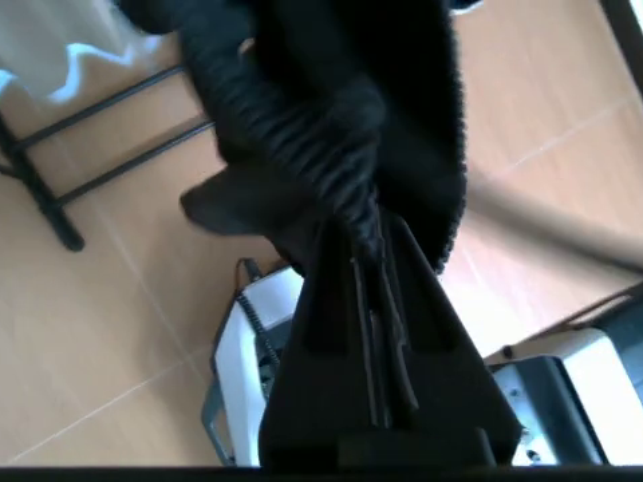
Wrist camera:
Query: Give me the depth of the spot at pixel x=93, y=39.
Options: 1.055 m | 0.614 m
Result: 1.055 m
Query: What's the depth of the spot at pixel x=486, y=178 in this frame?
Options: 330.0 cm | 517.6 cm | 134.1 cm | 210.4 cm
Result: 134.1 cm
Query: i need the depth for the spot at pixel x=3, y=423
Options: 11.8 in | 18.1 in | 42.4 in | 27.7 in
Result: 42.4 in
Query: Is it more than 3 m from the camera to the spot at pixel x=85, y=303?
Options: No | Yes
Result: No
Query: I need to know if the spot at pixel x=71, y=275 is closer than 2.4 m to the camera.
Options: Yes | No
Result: Yes
